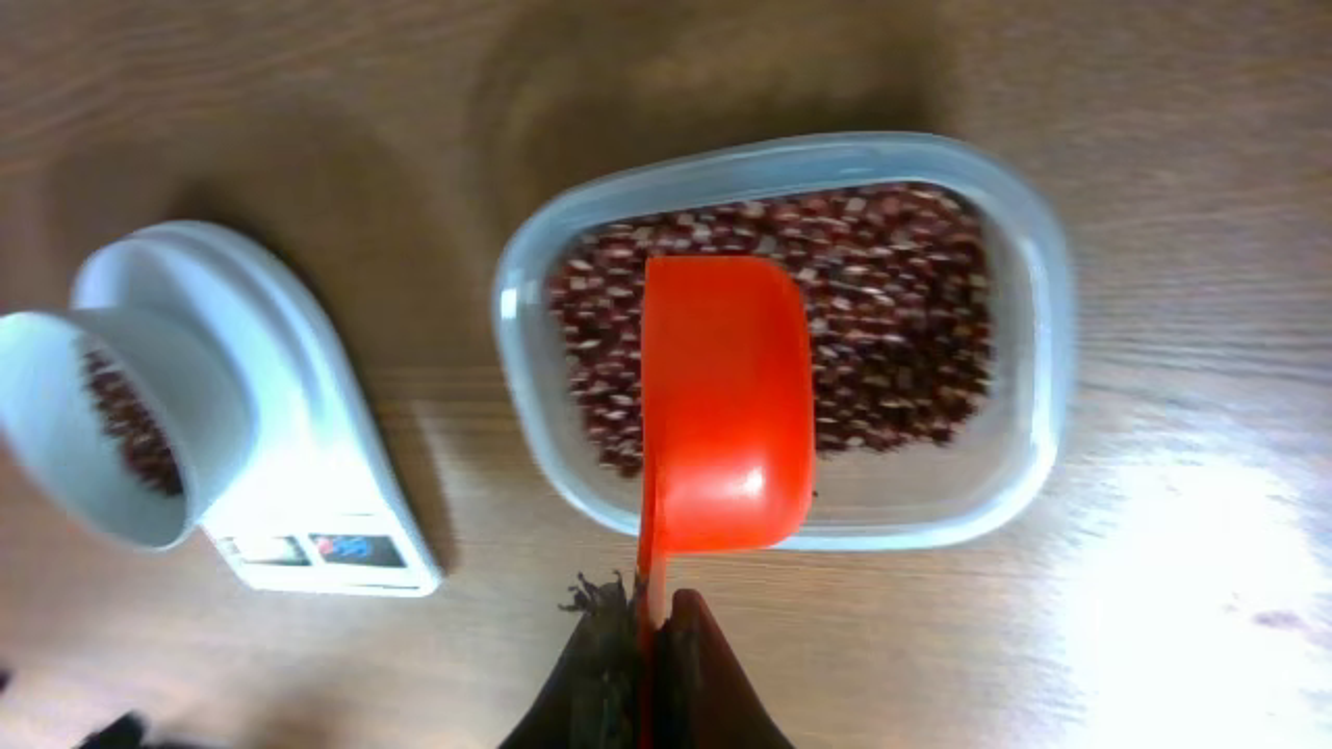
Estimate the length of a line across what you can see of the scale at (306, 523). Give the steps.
Physical size ≈ 22.3 cm
Edges: (150, 227), (365, 593)
Size in pixels = sqrt((365 - 150)^2 + (593 - 227)^2) = 424 px
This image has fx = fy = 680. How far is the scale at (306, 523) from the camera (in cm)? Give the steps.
Depth = focal length * physical size / size in pixels = 680 * 22.3 / 424 = 35.8 cm
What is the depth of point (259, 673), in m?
0.506
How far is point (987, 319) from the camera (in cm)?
20.3
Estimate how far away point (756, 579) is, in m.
0.317
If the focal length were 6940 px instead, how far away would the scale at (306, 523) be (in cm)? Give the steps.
Depth = focal length * physical size / size in pixels = 6940 * 22.3 / 424 = 365.0 cm
